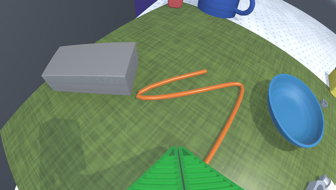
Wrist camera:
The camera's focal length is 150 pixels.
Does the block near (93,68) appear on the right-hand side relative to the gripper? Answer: no
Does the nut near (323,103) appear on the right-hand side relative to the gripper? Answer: yes
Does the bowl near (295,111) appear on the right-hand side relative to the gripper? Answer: yes
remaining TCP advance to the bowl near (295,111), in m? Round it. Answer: 0.04 metres
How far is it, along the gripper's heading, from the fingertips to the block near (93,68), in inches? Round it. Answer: 2 inches
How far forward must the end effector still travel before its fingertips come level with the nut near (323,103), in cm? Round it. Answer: 4 centimetres
